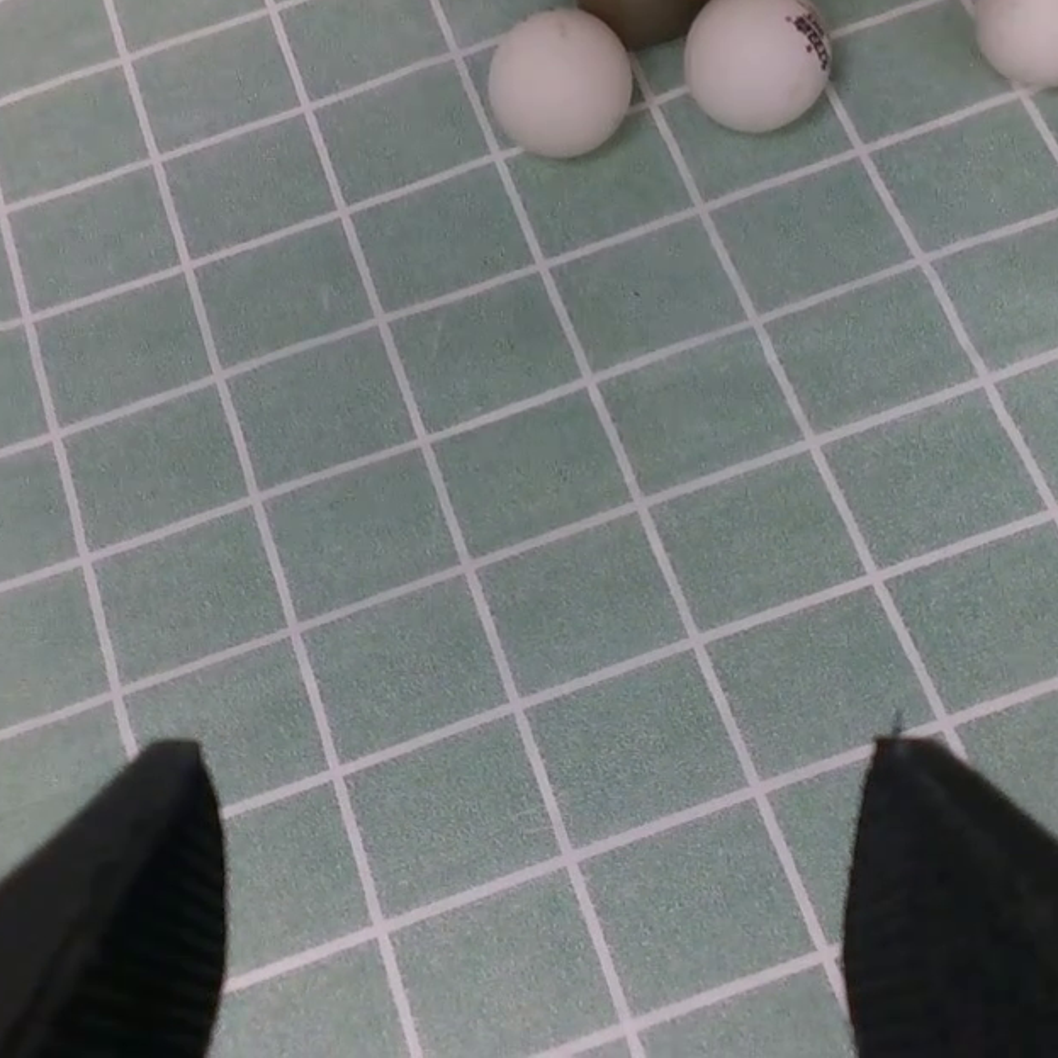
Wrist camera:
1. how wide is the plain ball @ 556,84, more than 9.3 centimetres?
No
